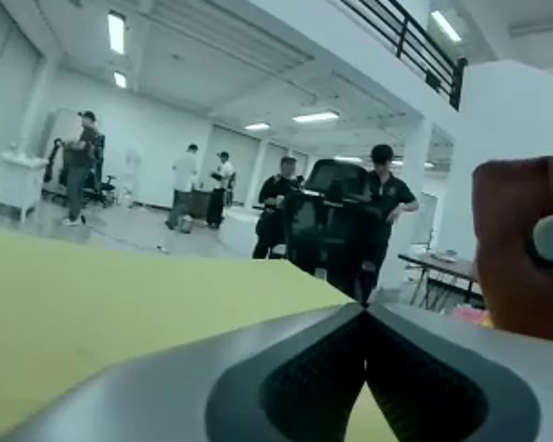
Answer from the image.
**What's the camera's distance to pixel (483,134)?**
2.99 m

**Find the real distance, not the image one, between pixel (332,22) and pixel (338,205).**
1.95 m

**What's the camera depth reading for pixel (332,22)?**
2.11 m

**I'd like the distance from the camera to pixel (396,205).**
2.02 m

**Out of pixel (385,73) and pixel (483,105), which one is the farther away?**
pixel (483,105)

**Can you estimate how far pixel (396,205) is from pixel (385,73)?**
1.62 m

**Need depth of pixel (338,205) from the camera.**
1.30 m

